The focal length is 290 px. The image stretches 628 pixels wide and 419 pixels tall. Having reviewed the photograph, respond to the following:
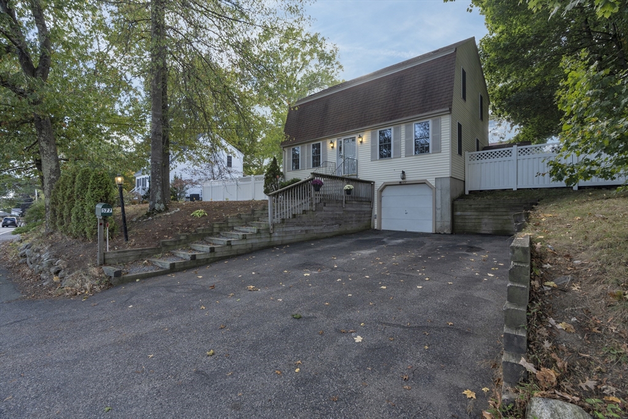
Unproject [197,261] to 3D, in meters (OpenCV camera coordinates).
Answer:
(-2.83, 1.26, 6.99)

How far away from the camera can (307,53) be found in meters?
21.3

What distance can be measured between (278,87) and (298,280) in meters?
6.65

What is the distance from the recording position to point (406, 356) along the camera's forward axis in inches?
113

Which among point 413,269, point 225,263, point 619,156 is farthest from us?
point 225,263

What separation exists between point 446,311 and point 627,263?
1.87 m

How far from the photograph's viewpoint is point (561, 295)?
9.45 ft

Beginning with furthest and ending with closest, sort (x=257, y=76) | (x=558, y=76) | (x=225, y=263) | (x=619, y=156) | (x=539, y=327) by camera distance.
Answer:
(x=558, y=76) → (x=257, y=76) → (x=225, y=263) → (x=619, y=156) → (x=539, y=327)

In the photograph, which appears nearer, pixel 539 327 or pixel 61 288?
pixel 539 327

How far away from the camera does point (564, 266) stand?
3.41m

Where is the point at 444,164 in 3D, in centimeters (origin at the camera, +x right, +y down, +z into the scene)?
(489, -168, 1085)

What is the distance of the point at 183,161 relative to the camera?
45.2 feet

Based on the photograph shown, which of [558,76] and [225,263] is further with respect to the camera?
[558,76]

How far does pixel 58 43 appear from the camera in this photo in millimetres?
9508

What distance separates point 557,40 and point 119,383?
54.5ft

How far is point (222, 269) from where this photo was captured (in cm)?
654

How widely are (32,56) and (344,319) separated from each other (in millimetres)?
11952

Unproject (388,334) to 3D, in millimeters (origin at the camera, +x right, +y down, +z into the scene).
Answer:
(841, 1412, 3262)

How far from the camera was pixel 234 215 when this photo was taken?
32.0 feet

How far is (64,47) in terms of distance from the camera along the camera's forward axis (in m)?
9.41

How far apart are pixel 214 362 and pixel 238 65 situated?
892cm

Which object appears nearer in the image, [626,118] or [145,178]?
[626,118]

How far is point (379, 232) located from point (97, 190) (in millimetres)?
9295
